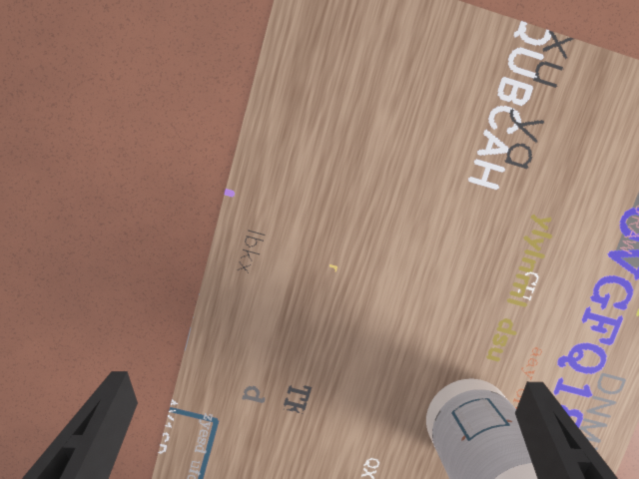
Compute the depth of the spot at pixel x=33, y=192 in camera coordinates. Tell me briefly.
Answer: Roughly 28.3 cm.
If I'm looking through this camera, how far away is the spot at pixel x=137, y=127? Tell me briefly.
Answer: 27.9 cm, roughly.
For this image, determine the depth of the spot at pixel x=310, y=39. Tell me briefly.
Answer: 27.4 cm.
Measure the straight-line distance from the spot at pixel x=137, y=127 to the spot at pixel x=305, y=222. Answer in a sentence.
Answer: My estimate is 11.5 cm.
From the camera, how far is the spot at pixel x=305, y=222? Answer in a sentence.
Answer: It's about 29.2 cm away.
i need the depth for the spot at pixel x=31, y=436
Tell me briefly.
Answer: Depth: 30.9 cm.
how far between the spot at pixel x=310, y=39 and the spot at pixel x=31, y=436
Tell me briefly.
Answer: Estimated: 30.9 cm.
